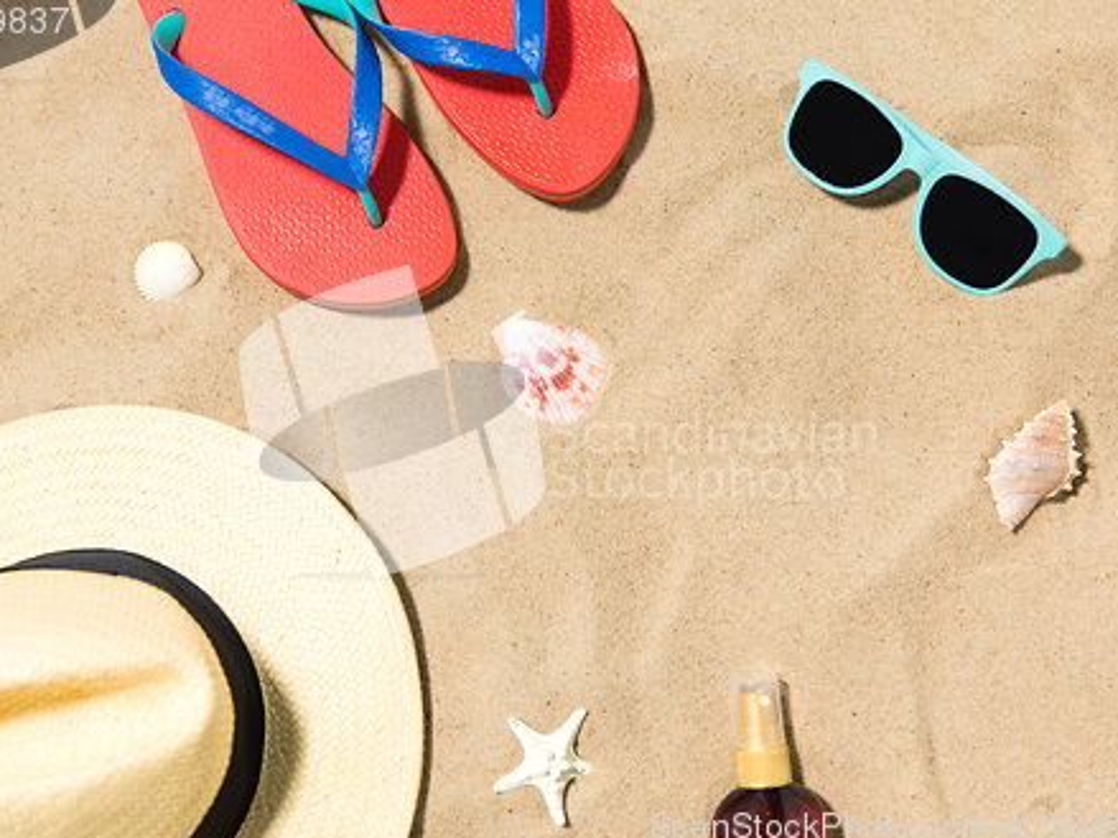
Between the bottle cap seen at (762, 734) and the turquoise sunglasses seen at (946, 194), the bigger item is the turquoise sunglasses.
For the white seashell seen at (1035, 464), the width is 4.1 centimetres.
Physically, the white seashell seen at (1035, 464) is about 6.4 centimetres in length.
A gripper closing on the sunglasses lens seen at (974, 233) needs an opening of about 5.7 centimetres.
